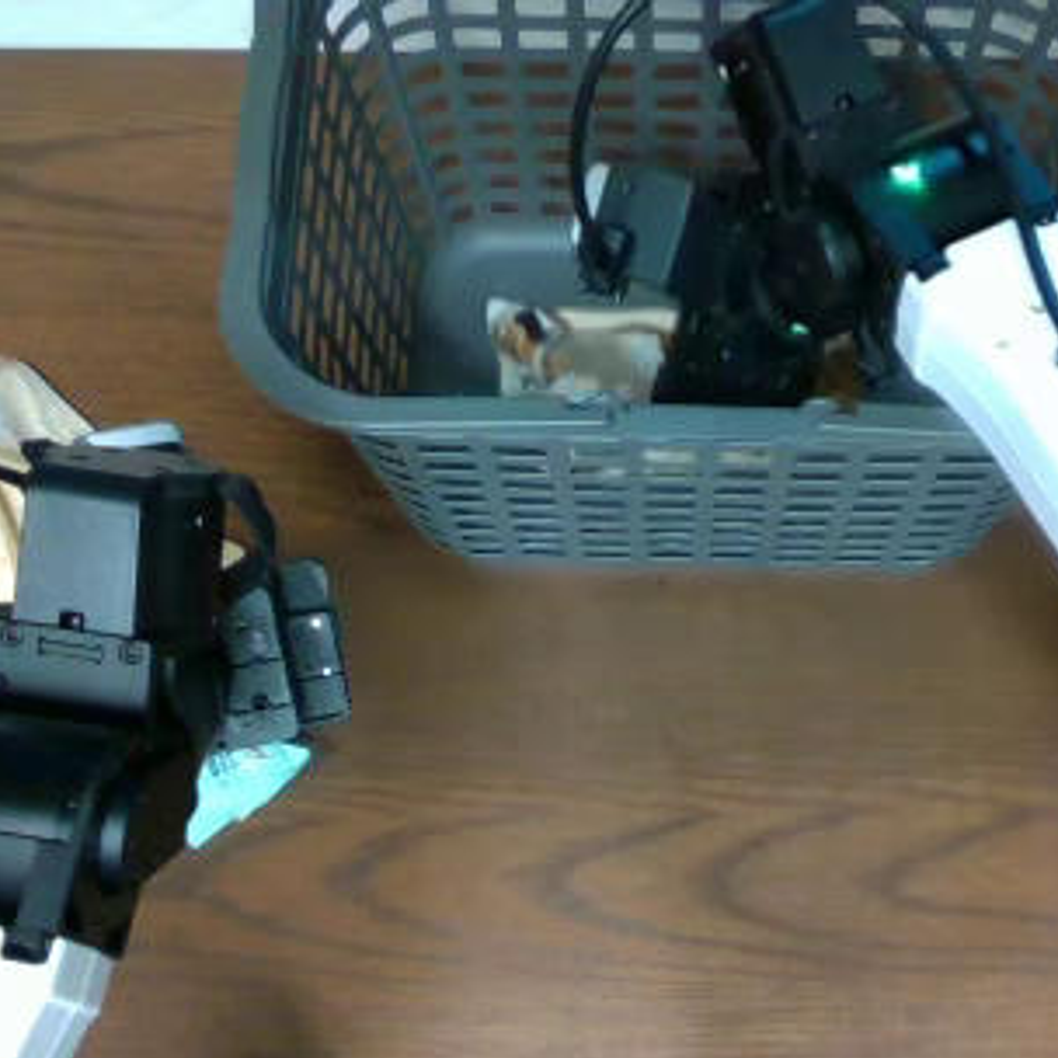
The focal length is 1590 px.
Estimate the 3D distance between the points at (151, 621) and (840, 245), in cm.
27.6
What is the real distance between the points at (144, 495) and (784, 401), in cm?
34.4
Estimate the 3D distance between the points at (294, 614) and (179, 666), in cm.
9.5
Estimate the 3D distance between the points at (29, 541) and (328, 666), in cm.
17.9
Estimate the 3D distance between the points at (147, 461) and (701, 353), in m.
0.29
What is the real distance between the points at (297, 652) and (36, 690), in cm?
15.9
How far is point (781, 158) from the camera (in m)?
0.65
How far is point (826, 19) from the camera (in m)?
0.62
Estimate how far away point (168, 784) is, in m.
0.48
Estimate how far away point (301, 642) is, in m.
0.65
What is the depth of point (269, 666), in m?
0.63
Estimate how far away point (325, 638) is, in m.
0.65
